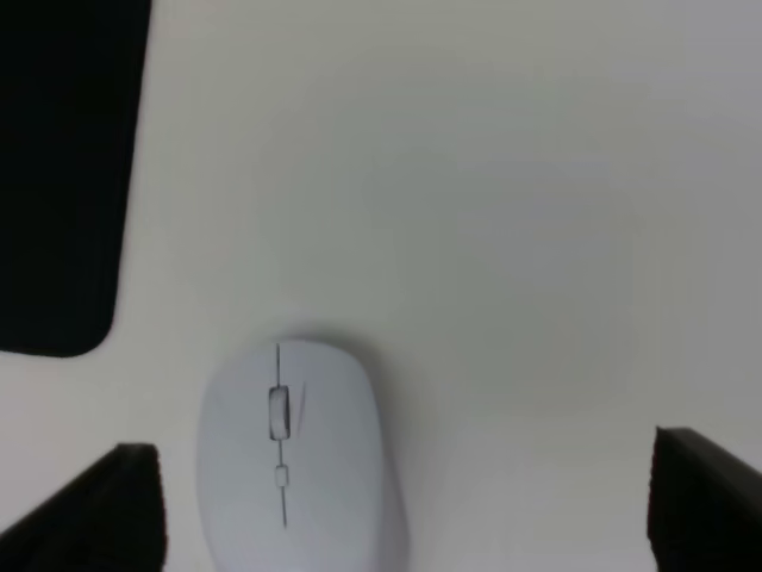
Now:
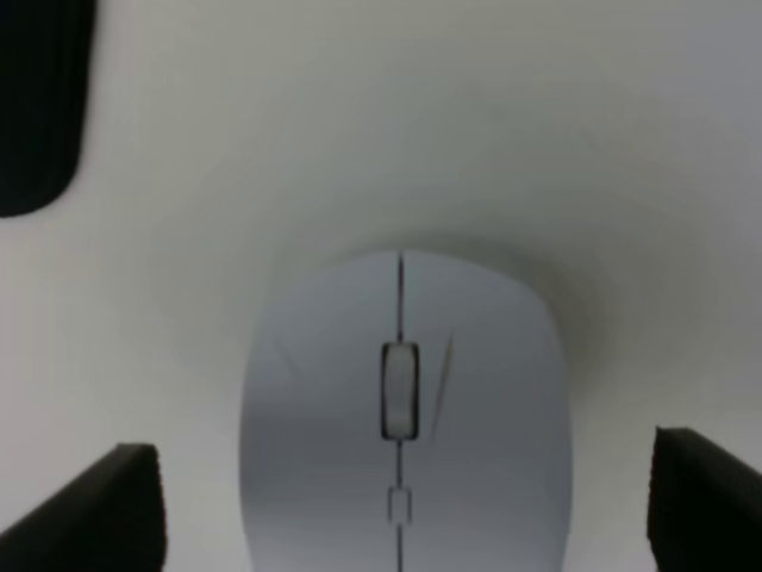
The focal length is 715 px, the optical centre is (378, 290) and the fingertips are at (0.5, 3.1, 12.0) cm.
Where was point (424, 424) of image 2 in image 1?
[293, 429]
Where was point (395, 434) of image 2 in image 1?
[277, 436]
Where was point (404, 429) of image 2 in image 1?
[282, 433]
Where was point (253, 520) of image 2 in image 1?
[202, 502]
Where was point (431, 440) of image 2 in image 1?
[297, 437]
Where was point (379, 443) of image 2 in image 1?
[268, 443]
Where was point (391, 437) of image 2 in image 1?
[275, 439]
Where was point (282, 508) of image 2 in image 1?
[218, 490]
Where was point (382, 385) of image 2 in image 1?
[269, 411]
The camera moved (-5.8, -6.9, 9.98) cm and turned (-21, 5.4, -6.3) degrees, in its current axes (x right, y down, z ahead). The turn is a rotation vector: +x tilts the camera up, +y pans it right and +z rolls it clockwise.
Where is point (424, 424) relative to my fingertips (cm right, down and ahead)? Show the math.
In image 1: (293, 429)
Lens distortion: small
Corrected for the turn = (293, 429) rotated by (21, -5.4, 6.3) degrees = (223, 150)
Shift in y = 150 − 424 = -274 px
Pixels from centre = 150 − 290 = -140 px
Depth = (focal length × move down − pixels from centre × move ahead) / shift = (715 × (-6.9) − (-140) × 9.98) / (-274) = (-4933.5 − (-1397.2)) / (-274) = -3536.3 / (-274) = 12.9 cm
Right of the camera = (x − centre x) × depth / focal length = (424 − 378) × 12.9 / 715 = 0.8 cm
Down from the camera = (y − centre y) × depth / focal length = (424 − 290) × 12.9 / 715 = 2.4 cm
From the fingertips = (right, down, depth) − fingertips = (0.8, 2.4, 12.9) − (0.5, 3.1, 12.0) = (0.3, -0.7, 0.9) cm
Would the fingertips close on that exact spot? maybe
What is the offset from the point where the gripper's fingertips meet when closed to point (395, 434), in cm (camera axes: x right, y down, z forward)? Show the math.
In image 1: (277, 436)
Lens distortion: small
Corrected for the turn = (277, 436) rotated by (21, -5.4, 6.3) degrees = (206, 155)
Shift in y = 155 − 434 = -279 px
Pixels from centre = 155 − 290 = -135 px
Depth = (focal length × move down − pixels from centre × move ahead) / shift = (715 × (-6.9) − (-135) × 9.98) / (-279) = (-4933.5 − (-1347.3)) / (-279) = -3586.2 / (-279) = 12.9 cm
Right of the camera = (x − centre x) × depth / focal length = (395 − 378) × 12.9 / 715 = 0.3 cm
Down from the camera = (y − centre y) × depth / focal length = (434 − 290) × 12.9 / 715 = 2.6 cm
From the fingertips = (right, down, depth) − fingertips = (0.3, 2.6, 12.9) − (0.5, 3.1, 12.0) = (-0.2, -0.5, 0.9) cm
Would the fingertips close on that exact spot? maybe
